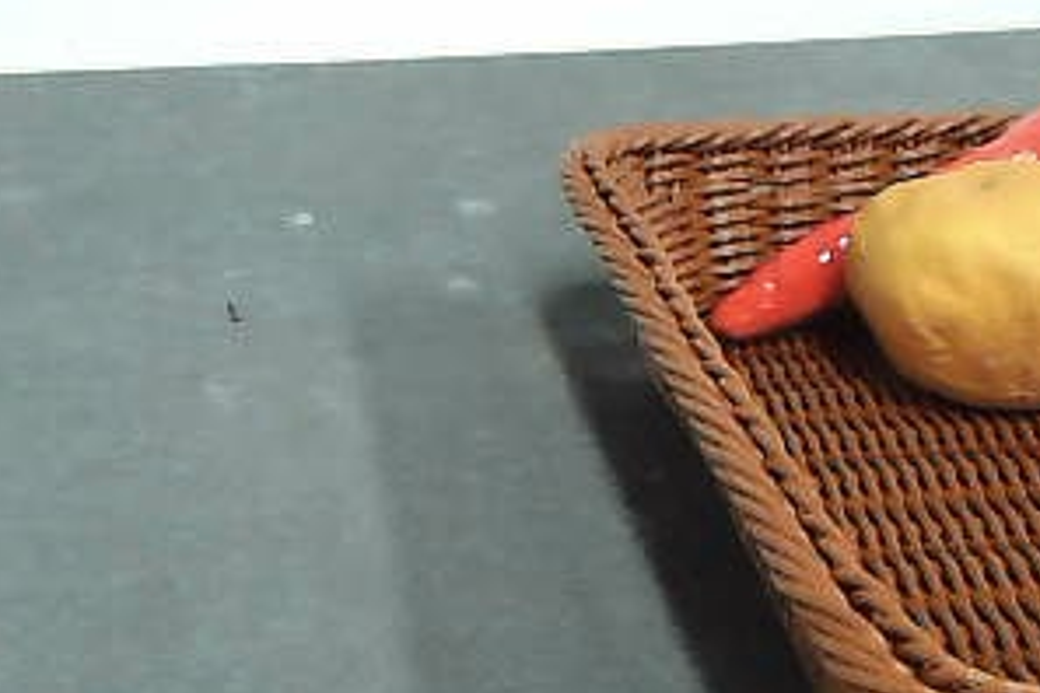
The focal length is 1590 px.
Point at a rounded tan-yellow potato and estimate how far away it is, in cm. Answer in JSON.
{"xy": [1024, 285], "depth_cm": 39.5}
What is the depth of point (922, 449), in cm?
41.4
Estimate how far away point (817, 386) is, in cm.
44.1
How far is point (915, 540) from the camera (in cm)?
37.8
